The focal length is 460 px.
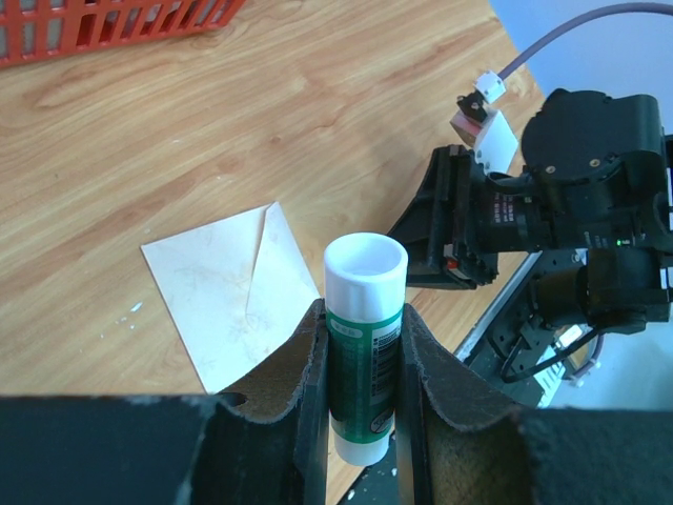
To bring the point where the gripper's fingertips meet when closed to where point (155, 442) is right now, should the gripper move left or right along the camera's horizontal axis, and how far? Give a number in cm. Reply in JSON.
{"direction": "left", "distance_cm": 2.2}

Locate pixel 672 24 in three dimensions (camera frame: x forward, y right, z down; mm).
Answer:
(528, 414, -281)

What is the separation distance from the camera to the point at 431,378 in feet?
0.28

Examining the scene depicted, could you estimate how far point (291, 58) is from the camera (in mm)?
425

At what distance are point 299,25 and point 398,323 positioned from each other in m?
0.41

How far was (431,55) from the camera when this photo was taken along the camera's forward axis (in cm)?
52.2

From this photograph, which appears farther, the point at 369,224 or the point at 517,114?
the point at 517,114

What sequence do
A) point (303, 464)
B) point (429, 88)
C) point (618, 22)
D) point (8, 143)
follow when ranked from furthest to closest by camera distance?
point (618, 22) → point (429, 88) → point (8, 143) → point (303, 464)

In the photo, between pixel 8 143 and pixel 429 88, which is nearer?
pixel 8 143

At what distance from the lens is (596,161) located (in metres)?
0.22

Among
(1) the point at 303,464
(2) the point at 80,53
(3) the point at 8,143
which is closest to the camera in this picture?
(1) the point at 303,464

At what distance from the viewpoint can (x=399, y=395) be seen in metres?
0.12

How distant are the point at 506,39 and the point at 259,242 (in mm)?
473

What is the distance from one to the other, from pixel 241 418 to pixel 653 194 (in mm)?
280

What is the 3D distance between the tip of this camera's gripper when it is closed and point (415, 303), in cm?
29.2

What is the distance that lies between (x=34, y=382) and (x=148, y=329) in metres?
0.07

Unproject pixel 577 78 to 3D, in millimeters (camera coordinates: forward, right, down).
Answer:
(638, 353, -255)

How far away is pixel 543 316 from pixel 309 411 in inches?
18.94

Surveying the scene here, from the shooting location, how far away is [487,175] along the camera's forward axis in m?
0.35

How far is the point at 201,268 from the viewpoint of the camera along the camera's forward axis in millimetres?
341

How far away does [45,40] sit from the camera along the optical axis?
0.29 m

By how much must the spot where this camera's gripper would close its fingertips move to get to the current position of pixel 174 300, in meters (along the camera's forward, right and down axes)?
(0.179, -0.123, 0.015)

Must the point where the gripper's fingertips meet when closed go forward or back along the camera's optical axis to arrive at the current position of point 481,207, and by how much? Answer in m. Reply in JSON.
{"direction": "forward", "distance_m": 0.182}

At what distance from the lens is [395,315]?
10.6 cm

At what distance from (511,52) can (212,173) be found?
465 mm

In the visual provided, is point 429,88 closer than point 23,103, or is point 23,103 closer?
point 23,103

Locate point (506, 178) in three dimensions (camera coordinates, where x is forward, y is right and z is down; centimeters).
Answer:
(34.2, 13.1, -5.7)
